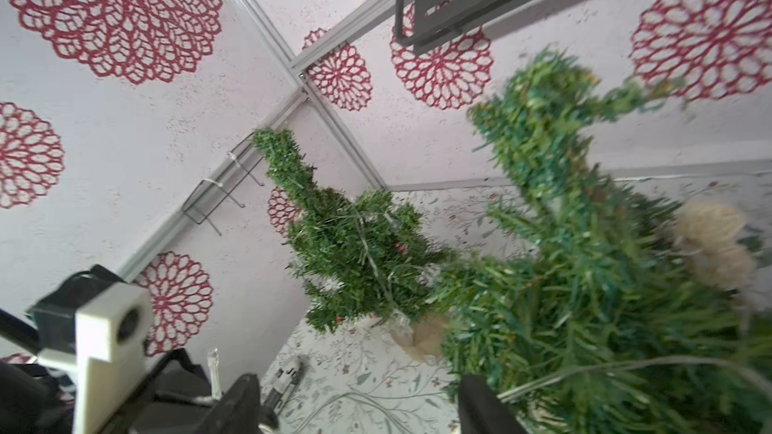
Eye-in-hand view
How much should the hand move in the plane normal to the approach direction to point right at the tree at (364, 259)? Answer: 0.004 m to the right, then 0.134 m down
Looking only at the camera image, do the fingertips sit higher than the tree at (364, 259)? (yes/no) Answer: no
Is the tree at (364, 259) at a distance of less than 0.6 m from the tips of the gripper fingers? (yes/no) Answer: yes
